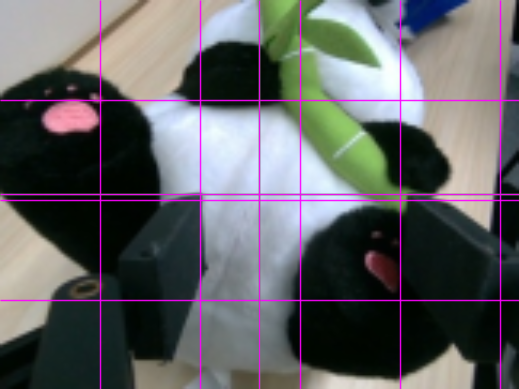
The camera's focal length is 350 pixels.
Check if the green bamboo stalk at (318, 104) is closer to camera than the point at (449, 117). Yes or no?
yes

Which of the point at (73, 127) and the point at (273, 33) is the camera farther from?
the point at (273, 33)

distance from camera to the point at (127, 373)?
1.9 inches

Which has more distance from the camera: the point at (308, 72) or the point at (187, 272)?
the point at (308, 72)

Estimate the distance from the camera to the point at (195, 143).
5.2 inches

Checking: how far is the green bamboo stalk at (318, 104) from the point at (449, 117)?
8.3 inches

